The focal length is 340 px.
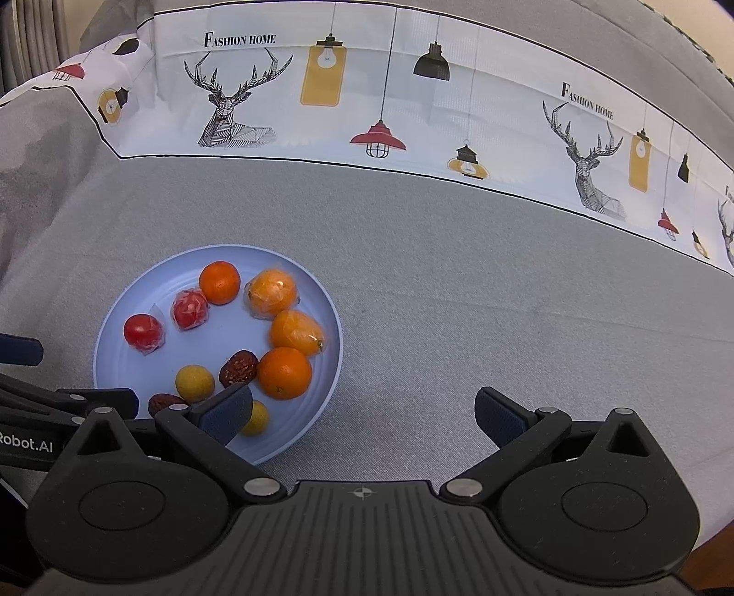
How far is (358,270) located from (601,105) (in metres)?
0.573

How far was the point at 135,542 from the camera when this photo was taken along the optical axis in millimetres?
35

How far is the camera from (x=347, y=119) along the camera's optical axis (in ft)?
1.541

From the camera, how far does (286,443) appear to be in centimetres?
19.7

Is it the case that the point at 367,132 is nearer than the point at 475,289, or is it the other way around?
the point at 475,289

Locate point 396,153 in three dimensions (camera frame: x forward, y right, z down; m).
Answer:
(0.461, 0.048, -0.220)

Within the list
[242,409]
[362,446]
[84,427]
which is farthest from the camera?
[362,446]

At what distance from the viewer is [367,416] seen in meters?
0.239

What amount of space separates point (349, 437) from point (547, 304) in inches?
9.73

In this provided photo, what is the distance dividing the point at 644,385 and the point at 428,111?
0.483 metres

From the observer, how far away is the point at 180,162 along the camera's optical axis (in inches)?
16.33

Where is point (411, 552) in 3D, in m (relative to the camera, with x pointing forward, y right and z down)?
(0.041, 0.007, 0.037)

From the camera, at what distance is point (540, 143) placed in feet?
1.570

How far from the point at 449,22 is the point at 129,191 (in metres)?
0.546

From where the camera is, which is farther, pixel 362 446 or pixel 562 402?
pixel 562 402

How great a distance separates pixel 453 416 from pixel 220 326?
0.199 meters

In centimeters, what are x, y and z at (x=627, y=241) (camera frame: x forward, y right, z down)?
(44.0, 43.9, -10.7)

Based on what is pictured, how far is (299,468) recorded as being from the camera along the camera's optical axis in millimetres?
211

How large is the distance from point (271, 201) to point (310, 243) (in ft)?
0.284

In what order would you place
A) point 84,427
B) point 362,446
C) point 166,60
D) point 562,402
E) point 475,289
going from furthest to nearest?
point 166,60 → point 475,289 → point 562,402 → point 362,446 → point 84,427

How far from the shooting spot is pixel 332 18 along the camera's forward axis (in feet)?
1.328

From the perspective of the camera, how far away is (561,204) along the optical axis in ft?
1.513

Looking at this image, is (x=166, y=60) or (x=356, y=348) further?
(x=166, y=60)
